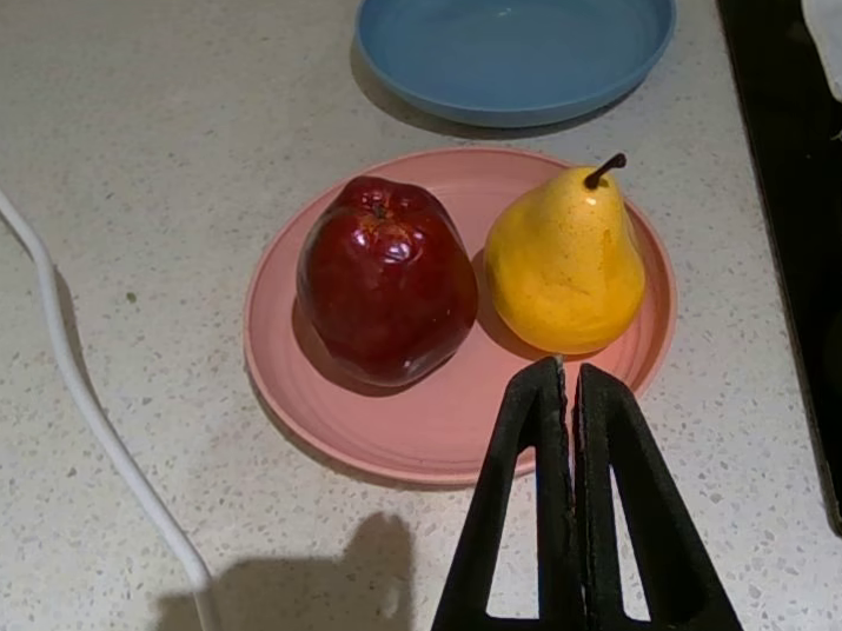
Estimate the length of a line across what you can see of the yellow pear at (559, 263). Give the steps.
True span: about 6.3 cm
Edge pixels: (488, 277), (638, 248)
Apparent span = sqrt((638 - 488)^2 + (277 - 248)^2) = 153 px
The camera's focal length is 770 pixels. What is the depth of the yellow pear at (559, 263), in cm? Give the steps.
Distance from the camera = focal length * true span / apparent span = 770 * 6.3 / 153 = 31.7 cm
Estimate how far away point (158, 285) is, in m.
0.387
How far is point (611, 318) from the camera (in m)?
0.316
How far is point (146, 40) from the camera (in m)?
0.505
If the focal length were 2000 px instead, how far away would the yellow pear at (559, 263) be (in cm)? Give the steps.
Distance from the camera = focal length * true span / apparent span = 2000 * 6.3 / 153 = 82.4 cm
